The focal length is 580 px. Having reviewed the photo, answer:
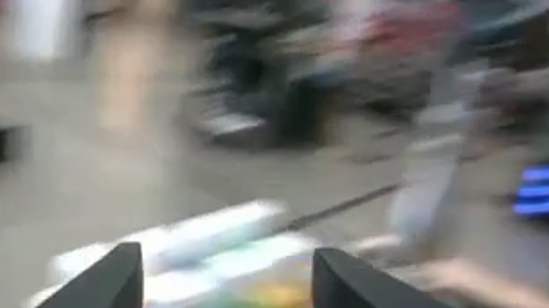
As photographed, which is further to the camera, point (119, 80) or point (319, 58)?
point (119, 80)

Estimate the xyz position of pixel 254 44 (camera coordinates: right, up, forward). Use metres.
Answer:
(-0.163, 0.811, 4.370)

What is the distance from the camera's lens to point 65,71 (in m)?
5.48

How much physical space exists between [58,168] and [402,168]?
2692mm

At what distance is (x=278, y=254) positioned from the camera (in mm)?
375

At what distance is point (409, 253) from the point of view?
1.861 ft

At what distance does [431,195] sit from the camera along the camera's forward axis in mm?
556

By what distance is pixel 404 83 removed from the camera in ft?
18.95

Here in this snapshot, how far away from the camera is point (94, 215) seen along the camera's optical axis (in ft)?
8.86

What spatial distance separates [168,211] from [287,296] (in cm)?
262.3

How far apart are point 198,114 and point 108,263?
4.49 m

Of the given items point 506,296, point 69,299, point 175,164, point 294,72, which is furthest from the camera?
point 294,72

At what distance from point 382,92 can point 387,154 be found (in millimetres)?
989

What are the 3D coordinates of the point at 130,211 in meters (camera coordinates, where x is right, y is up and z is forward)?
(-0.717, -0.285, 2.819)

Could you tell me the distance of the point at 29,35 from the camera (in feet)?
17.75

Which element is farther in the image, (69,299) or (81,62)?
(81,62)

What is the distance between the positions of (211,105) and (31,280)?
2635mm

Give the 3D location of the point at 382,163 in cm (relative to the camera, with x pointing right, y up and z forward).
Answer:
(81.2, -7.2, 474.1)

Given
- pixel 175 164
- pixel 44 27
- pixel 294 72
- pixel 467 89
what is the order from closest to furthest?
pixel 467 89 < pixel 175 164 < pixel 294 72 < pixel 44 27

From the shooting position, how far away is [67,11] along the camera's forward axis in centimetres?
551.1

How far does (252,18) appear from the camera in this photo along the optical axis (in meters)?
4.21

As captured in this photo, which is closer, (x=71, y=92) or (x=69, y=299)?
(x=69, y=299)

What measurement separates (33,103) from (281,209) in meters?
2.22
